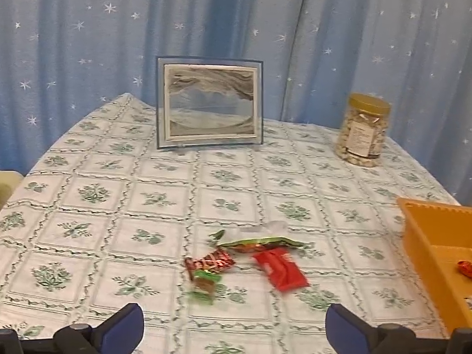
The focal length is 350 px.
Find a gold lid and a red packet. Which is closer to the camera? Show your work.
Gold lid: pixel (372, 105), depth ≈ 65.0 cm
Red packet: pixel (286, 277), depth ≈ 38.3 cm
Depths: 38.3 < 65.0
Answer: red packet
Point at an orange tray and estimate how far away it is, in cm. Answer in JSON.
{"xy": [442, 233], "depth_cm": 48.8}
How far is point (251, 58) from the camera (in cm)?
80.5
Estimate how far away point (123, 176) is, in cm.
53.9
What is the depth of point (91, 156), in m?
0.58
